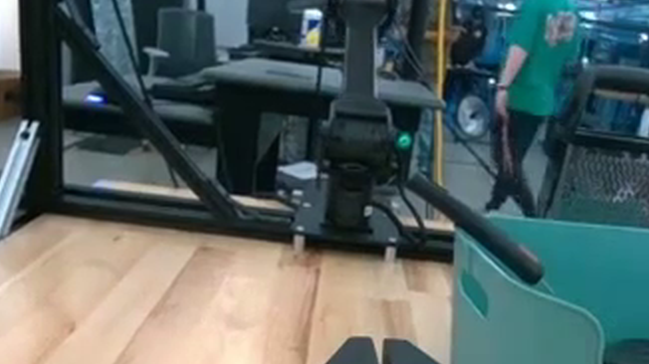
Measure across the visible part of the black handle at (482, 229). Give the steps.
Real size ≈ 11.6 cm
Edges: (416, 175), (540, 277)
Apparent size = √((540 - 416)² + (277 - 175)²) = 161 px
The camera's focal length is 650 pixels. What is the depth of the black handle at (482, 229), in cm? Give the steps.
Depth = focal length · real size / apparent size = 650 · 11.6 / 161 = 46.8 cm
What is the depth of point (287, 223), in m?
0.77
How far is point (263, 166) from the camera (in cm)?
140.5
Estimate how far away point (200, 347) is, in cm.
50.9
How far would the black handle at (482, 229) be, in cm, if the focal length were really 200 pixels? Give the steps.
Depth = focal length · real size / apparent size = 200 · 11.6 / 161 = 14.4 cm
